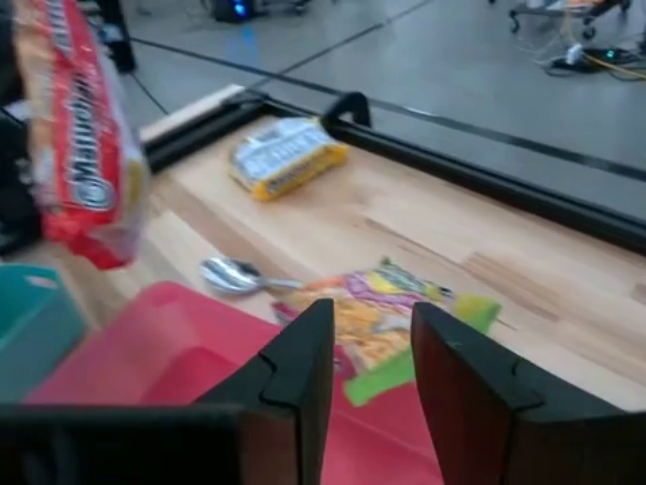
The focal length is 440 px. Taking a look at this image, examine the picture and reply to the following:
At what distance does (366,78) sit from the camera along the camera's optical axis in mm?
3027

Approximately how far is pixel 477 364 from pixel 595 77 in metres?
2.939

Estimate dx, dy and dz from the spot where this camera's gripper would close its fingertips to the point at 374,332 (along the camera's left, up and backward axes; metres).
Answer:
(-0.017, -0.033, -0.146)

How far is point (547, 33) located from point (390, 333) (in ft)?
11.483

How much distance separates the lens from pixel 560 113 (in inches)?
86.91

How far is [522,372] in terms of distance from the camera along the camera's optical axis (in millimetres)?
67

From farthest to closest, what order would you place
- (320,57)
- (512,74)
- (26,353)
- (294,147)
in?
1. (320,57)
2. (512,74)
3. (294,147)
4. (26,353)

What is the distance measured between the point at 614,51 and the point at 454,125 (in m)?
1.164

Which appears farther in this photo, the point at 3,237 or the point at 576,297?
the point at 3,237

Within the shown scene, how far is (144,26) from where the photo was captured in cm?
504.3

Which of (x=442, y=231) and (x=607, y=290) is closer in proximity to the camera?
(x=607, y=290)

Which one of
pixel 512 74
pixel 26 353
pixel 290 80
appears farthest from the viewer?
pixel 290 80

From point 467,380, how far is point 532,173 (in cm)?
204.5

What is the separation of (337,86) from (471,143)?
4.000ft

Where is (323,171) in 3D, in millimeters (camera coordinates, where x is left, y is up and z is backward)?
(-1, 86, -537)

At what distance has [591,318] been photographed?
31.6 cm

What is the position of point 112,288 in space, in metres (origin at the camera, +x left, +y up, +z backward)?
(0.214, -0.047, -0.451)

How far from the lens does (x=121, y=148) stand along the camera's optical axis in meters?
0.184

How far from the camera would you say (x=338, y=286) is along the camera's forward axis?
325 mm

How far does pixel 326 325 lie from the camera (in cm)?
8.8

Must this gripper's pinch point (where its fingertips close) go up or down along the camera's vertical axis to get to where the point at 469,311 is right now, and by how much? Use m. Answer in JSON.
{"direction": "down", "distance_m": 0.024}

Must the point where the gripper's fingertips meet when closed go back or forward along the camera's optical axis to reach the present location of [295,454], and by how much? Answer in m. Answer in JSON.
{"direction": "back", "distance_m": 0.051}

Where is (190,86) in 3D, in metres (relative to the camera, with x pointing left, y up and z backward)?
(1.048, 1.232, -3.498)

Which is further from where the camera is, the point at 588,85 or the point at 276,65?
the point at 276,65

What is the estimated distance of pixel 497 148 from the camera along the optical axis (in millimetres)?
2084

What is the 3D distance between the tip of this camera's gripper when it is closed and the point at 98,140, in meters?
0.140

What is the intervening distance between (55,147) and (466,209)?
0.360m
